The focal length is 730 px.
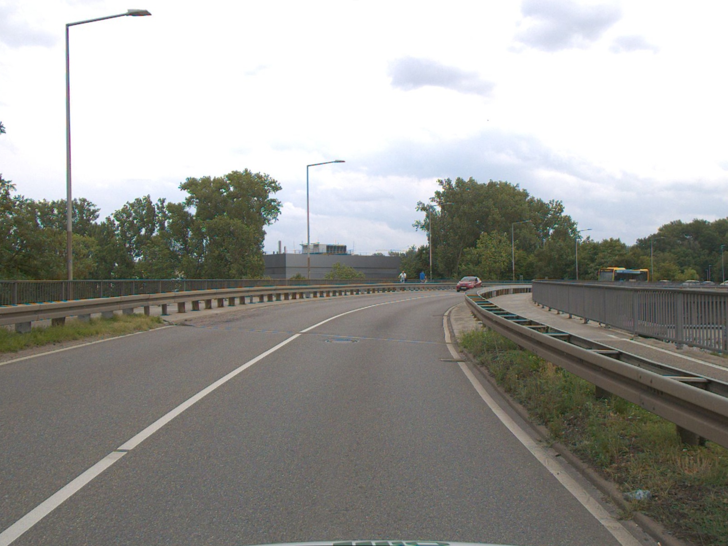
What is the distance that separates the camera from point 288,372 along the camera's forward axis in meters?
11.2

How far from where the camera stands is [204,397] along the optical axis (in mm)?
8756

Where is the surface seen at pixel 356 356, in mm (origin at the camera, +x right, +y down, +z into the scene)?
(-147, 1460, 13385)

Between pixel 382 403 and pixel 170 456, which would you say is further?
pixel 382 403

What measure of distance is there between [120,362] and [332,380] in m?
3.72

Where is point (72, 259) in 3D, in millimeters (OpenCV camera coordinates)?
(-8836, -388, 22084)

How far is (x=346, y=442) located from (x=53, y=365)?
6395mm

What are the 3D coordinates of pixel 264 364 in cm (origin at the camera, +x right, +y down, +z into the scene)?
(-163, 144, 1207)

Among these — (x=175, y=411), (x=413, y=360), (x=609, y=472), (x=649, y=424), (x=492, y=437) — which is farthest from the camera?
(x=413, y=360)

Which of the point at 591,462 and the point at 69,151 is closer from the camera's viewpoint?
the point at 591,462

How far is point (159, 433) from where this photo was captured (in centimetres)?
694

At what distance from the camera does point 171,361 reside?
12.1 meters

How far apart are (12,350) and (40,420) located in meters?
5.29

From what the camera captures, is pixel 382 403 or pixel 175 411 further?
pixel 382 403

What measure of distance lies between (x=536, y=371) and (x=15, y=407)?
21.1 feet

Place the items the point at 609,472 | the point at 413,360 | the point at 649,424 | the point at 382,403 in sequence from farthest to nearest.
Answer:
the point at 413,360
the point at 382,403
the point at 649,424
the point at 609,472

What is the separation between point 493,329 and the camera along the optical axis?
15.4 metres

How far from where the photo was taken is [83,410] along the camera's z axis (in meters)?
7.92

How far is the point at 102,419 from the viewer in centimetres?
751

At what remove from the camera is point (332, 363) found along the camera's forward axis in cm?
1243

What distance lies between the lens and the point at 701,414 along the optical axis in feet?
16.7

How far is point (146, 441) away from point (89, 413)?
1.51 m

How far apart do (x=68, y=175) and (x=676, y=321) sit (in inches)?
685
